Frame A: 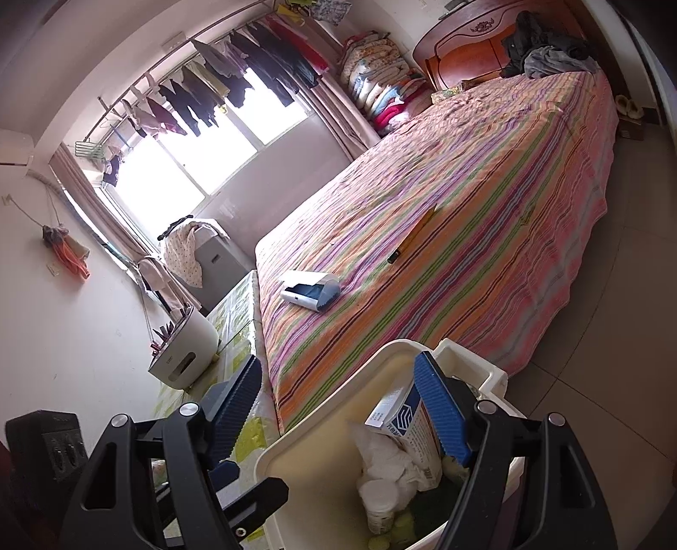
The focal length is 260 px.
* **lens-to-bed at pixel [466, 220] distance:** 0.349 m
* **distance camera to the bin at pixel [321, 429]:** 0.225 m
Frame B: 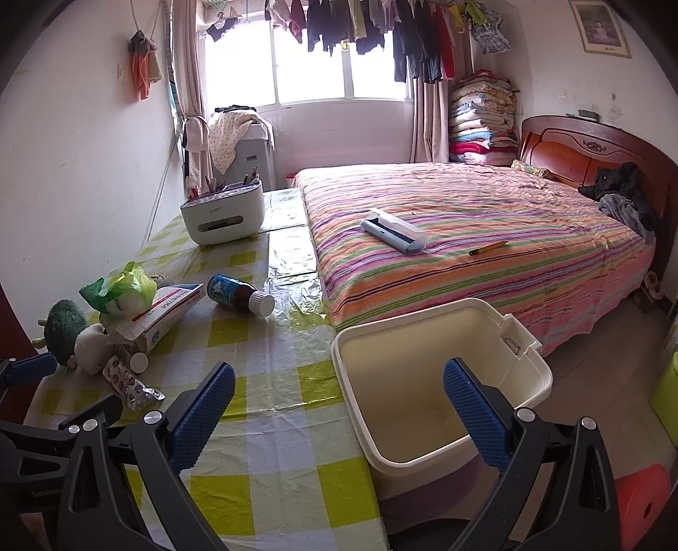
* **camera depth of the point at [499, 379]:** 0.281 m
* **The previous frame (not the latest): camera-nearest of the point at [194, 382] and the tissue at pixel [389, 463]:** the tissue at pixel [389, 463]
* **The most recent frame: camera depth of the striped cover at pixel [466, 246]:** 0.456 m
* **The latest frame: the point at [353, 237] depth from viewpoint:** 0.518 m
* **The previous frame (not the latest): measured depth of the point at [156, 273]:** 1.475 m
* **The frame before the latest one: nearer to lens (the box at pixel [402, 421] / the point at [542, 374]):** the box at pixel [402, 421]
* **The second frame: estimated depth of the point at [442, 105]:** 2.133 m
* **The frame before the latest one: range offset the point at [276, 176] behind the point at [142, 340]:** 1.480 m
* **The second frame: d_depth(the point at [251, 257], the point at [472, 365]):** 0.172 m
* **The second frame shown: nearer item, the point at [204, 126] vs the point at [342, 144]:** the point at [204, 126]
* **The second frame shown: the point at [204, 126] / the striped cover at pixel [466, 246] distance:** 1.759 m
